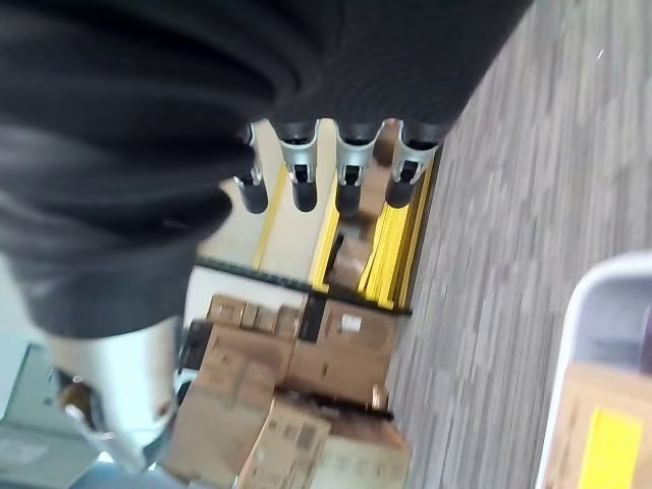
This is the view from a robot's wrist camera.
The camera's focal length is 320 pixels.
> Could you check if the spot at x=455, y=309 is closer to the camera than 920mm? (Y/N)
N.
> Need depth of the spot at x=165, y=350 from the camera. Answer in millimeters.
92mm.
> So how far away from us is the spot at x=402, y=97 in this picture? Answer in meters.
0.080m.
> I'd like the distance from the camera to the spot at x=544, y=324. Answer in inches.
37.0in.
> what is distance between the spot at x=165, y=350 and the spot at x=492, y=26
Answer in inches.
4.3in.
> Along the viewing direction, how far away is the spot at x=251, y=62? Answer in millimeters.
55mm.
